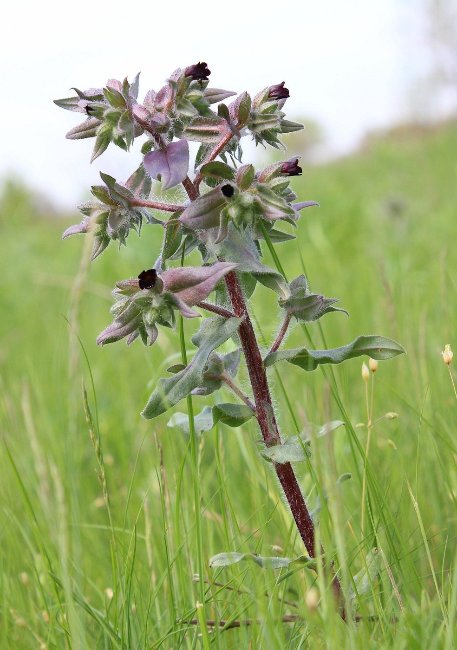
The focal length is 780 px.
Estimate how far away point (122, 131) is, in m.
0.383
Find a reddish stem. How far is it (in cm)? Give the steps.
Location: (271, 430)
Edges: (227, 274), (336, 599)
Span in pixels = √((336 − 227)² + (599 − 274)²) = 343 px
Real span ≈ 17.7 cm
Depth = focal length × real span / span in pixels = 780 × 17.7 / 343 = 40.3 cm
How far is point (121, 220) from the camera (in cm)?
40.3
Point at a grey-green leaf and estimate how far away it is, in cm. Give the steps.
Location: (338, 354)
Edges: (264, 362), (401, 345)
Span in pixels = √((401 − 264)² + (362 − 345)²) = 138 px
Real span ≈ 7.1 cm
Depth = focal length × real span / span in pixels = 780 × 7.1 / 138 = 40.1 cm
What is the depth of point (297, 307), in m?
0.412
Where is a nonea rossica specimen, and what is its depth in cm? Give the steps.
Location: (224, 250)
Edges: (138, 78), (336, 596)
Span in pixels = √((336 − 138)² + (596 − 78)²) = 555 px
Real span ≈ 28.4 cm
Depth = focal length × real span / span in pixels = 780 × 28.4 / 555 = 39.9 cm
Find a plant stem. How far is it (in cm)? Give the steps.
Location: (195, 461)
Edges: (185, 242), (203, 606)
Span in pixels = √((203 − 185)² + (606 − 242)²) = 364 px
Real span ≈ 16.6 cm
Depth = focal length × real span / span in pixels = 780 × 16.6 / 364 = 35.6 cm
